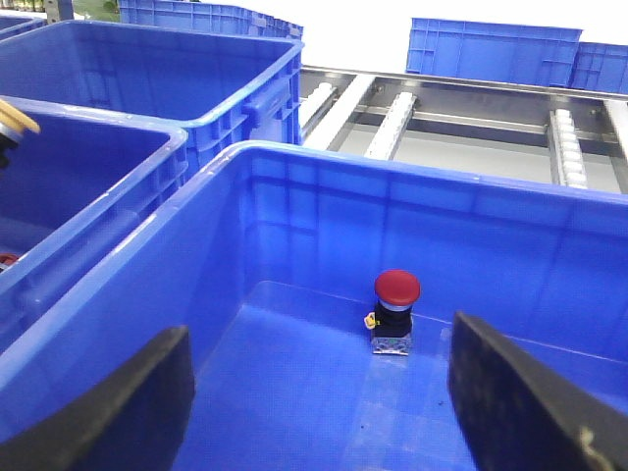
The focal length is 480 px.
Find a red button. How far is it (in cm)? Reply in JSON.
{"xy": [397, 287], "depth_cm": 39.0}
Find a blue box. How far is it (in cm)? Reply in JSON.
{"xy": [601, 68], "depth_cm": 124.1}
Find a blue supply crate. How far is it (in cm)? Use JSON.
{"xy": [467, 49], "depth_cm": 112.1}
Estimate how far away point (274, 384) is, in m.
0.403
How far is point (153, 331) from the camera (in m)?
0.335
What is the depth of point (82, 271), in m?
0.324
